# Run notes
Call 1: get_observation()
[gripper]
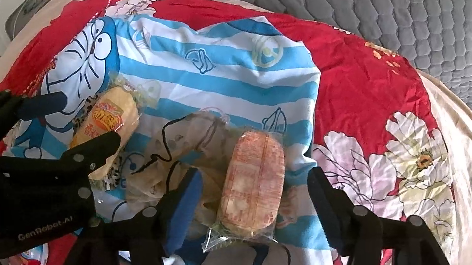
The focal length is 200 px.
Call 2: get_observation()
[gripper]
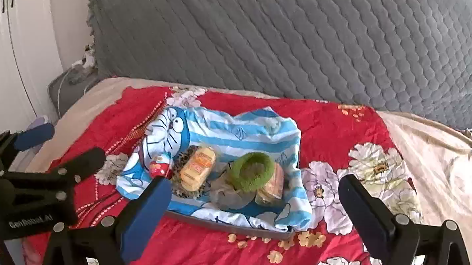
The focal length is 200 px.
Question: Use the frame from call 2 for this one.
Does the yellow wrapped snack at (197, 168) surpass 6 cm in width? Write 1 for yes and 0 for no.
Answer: 0

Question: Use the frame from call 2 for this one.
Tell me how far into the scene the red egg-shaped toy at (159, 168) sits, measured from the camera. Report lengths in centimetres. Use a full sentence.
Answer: Looking through the camera, the red egg-shaped toy at (159, 168) is about 32.3 cm away.

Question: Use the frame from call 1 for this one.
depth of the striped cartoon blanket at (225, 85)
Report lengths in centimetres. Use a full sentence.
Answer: From the lens, the striped cartoon blanket at (225, 85) is about 21.7 cm away.

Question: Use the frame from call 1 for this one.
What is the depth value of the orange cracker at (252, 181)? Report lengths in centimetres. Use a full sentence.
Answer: The estimated depth of the orange cracker at (252, 181) from the camera is 12.6 cm.

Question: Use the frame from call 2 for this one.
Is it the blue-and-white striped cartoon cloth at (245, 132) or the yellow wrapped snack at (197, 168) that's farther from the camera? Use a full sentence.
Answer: Depth comparison of the blue-and-white striped cartoon cloth at (245, 132) and the yellow wrapped snack at (197, 168): the farther is the blue-and-white striped cartoon cloth.

